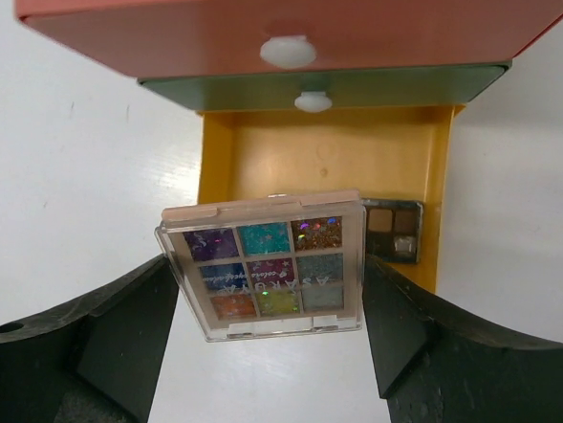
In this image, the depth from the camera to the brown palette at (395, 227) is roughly 311 mm.
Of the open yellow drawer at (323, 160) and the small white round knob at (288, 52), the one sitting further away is the open yellow drawer.
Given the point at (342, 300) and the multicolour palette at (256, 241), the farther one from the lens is the point at (342, 300).
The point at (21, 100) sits 396 mm from the camera.
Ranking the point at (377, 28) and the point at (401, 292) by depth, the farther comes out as the point at (377, 28).
